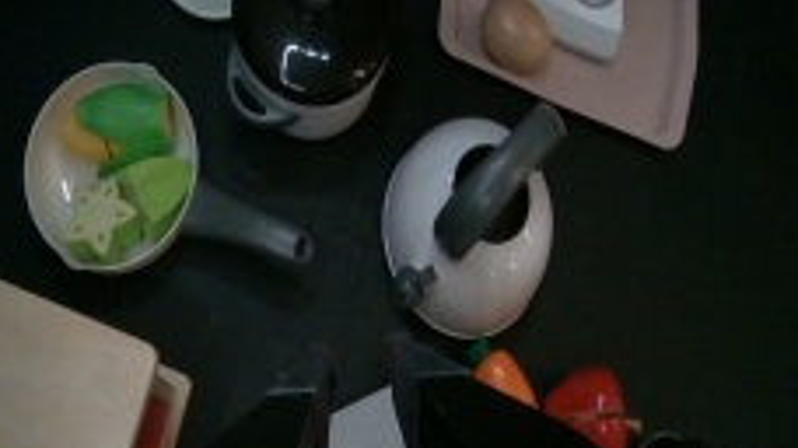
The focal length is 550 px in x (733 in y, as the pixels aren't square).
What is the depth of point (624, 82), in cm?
45.0
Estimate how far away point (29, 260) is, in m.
0.380
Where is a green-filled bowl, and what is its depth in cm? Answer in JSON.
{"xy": [113, 162], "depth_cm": 37.2}
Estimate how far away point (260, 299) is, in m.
0.390
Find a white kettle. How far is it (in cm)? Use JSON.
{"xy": [474, 222], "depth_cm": 30.1}
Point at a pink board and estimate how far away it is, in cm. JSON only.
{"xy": [656, 40], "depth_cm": 46.0}
